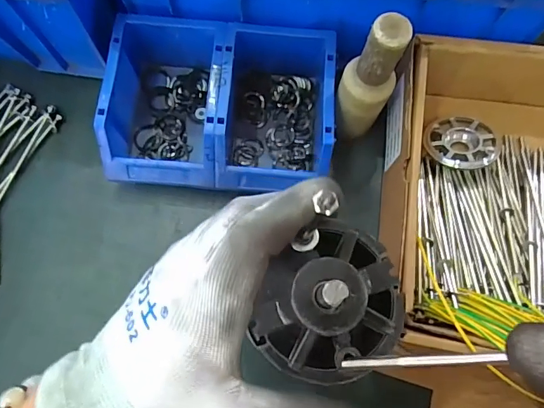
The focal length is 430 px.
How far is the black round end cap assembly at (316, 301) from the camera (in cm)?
18.9
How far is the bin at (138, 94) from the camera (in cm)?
43.3
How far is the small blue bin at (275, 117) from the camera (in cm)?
43.2
